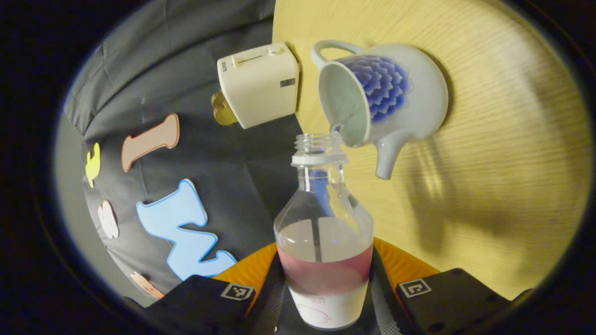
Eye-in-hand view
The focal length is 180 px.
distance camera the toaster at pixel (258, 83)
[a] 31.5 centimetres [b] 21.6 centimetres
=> [a] 31.5 centimetres
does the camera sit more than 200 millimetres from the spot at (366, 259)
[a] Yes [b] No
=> [b] No
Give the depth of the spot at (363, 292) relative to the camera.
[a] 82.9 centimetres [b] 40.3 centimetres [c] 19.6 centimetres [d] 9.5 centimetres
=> [d] 9.5 centimetres
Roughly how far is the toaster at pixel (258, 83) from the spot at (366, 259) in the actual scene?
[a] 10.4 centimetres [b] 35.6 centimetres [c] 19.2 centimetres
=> [b] 35.6 centimetres
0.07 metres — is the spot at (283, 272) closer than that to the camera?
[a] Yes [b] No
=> [b] No
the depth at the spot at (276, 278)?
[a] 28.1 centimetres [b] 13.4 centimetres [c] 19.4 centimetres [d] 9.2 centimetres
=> [d] 9.2 centimetres
